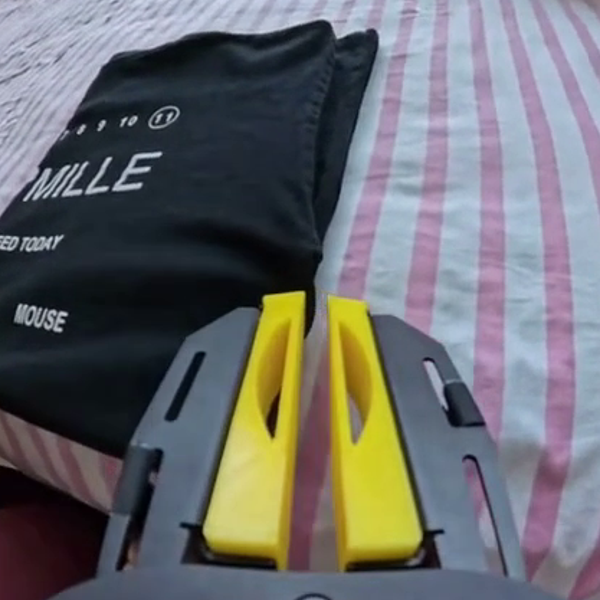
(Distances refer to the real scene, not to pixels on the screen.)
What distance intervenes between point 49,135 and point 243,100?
0.976 ft

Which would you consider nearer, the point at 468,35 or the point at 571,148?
the point at 571,148

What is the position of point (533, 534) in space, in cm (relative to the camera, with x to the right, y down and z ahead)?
(11.7, 11.9, 16.3)

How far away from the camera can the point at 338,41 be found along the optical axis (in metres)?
0.37

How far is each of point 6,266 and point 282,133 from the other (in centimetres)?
26.2

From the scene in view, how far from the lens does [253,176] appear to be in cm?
26.8

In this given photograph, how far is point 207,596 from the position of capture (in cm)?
4.5

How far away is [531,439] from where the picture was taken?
17.6 cm

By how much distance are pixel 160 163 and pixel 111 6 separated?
76.6cm

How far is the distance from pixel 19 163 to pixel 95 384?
39.4 cm

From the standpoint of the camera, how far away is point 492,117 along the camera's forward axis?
292 millimetres

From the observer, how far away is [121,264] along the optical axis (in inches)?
10.14

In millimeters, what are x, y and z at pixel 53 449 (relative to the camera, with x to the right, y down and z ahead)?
(-178, 106, 247)

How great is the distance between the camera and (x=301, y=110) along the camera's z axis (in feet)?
0.96

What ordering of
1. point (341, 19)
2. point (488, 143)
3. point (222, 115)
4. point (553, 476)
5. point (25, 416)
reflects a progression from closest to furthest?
point (553, 476) → point (25, 416) → point (488, 143) → point (222, 115) → point (341, 19)

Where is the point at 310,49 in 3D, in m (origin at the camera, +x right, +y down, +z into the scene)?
(0.008, -0.233, 0.334)

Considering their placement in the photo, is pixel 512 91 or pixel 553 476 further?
pixel 512 91

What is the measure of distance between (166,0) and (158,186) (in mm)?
607

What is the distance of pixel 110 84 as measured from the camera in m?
0.42

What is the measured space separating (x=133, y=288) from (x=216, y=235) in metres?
0.06

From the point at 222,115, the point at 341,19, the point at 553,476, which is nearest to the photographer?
the point at 553,476

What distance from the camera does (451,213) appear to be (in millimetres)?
253

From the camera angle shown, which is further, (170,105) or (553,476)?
(170,105)
